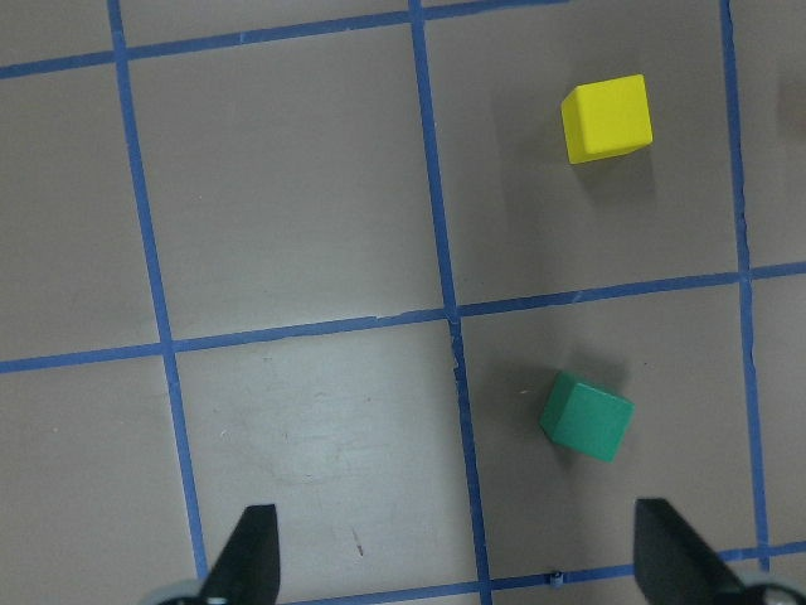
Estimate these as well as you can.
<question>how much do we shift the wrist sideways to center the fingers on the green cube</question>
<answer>4.9 inches right</answer>
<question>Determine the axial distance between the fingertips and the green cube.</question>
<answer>Roughly 11.1 inches</answer>
